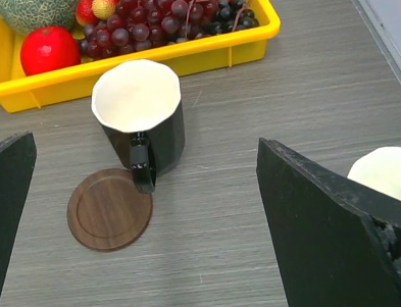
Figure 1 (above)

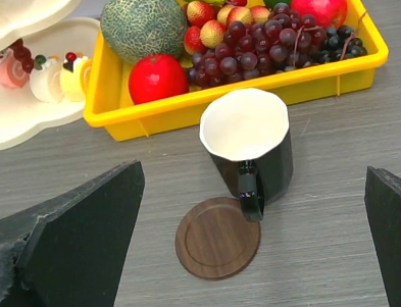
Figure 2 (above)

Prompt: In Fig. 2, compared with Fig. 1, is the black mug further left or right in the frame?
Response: Right

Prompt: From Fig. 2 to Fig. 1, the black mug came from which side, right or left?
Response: Right

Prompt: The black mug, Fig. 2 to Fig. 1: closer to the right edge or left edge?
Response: Left edge

